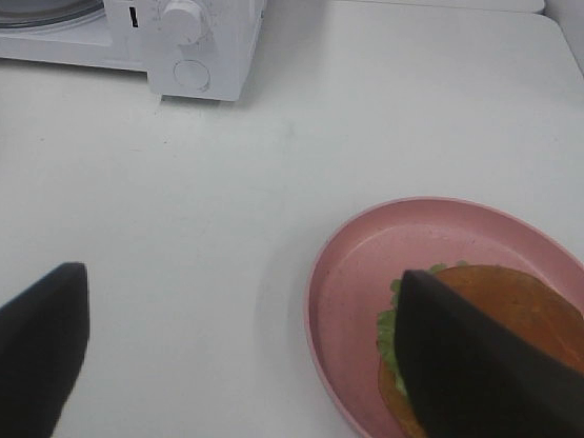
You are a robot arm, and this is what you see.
The round button at (x=192, y=75) has a width of 34 mm.
The distance between the camera and the round button at (x=192, y=75) comes out to 505 mm.
The Euclidean distance from the round button at (x=192, y=75) to the burger at (x=507, y=295) measures 333 mm.
The burger is at a depth of 281 mm.
